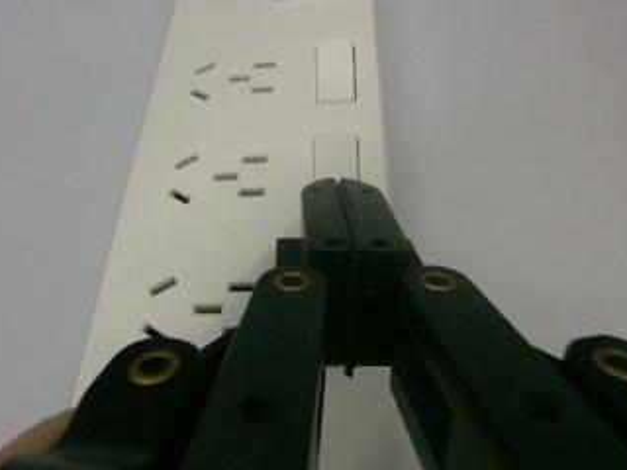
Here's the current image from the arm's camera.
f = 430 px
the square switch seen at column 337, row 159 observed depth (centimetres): 13.9
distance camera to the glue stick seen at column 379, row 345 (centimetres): no glue stick in this image
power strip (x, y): column 267, row 177
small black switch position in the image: not visible
